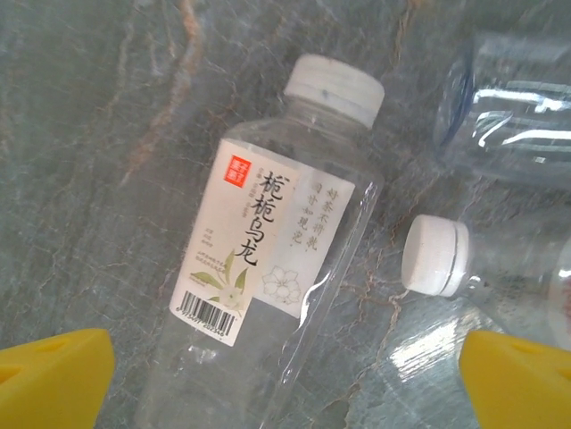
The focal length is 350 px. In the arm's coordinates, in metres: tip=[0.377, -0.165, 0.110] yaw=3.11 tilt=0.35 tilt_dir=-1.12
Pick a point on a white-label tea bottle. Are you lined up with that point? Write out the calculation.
White-label tea bottle: pixel (268, 268)
Spot straight below the gripper: (311, 269)
Offset right in the picture ≈ -0.016 m
Offset up in the picture ≈ 0.005 m
Picture right, in the arm's axes = (cos(yaw), sin(yaw)) = (cos(3.11), sin(3.11)) = (-1.000, 0.032)
Picture up, in the arm's axes = (-sin(yaw), cos(yaw)) = (-0.032, -1.000)
Move = offset right × picture right + offset up × picture up = -0.016 × (-1.000, 0.032) + 0.005 × (-0.032, -1.000) = (0.016, -0.006) m
New position = tip + move = (0.377, -0.165) + (0.016, -0.006) = (0.393, -0.171) m
Length of the move = √(0.016² + (-0.006)²) = 0.017 m
Lined up (within 0.02 m)? 0.017 < 0.02, so yes
